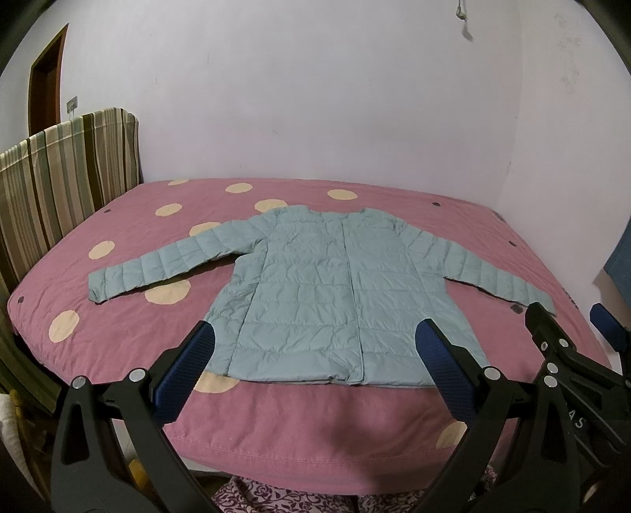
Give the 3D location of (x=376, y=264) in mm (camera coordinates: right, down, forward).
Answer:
(138, 17, 540)

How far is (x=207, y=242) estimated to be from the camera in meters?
0.564

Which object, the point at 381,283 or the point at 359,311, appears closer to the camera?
the point at 359,311

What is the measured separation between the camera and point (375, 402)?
289 millimetres

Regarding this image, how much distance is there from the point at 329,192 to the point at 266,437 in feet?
2.610

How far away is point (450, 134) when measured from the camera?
81.4 cm

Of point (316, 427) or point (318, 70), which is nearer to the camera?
point (316, 427)

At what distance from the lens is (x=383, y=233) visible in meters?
0.651

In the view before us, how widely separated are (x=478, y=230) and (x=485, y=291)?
379 mm

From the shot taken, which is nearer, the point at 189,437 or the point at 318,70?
the point at 189,437

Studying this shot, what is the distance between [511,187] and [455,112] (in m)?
0.451

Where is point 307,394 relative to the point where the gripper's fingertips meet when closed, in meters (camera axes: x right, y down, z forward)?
(-0.011, 0.150, 0.163)

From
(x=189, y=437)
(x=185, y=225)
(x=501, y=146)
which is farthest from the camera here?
(x=501, y=146)

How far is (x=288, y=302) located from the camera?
433mm

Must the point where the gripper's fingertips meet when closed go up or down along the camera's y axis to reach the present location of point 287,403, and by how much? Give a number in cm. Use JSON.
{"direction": "down", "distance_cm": 15.8}

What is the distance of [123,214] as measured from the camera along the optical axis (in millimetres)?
714

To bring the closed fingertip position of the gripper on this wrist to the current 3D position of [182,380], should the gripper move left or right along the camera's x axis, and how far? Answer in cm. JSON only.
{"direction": "left", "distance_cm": 5.1}

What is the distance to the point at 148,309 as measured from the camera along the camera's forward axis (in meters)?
0.381

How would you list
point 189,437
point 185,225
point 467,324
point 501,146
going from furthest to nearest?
1. point 501,146
2. point 185,225
3. point 467,324
4. point 189,437

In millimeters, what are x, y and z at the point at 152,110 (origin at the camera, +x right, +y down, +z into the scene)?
(-784, -708, 815)

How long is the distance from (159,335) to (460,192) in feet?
3.920

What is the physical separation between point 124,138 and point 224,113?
55.9 cm

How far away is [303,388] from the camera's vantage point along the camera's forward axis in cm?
30.1

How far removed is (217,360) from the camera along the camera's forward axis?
0.314 m

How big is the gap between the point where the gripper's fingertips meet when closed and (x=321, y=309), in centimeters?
29.6

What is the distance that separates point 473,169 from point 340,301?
0.931m

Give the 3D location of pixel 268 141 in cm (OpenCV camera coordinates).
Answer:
(-19.3, -47.7, 91.0)
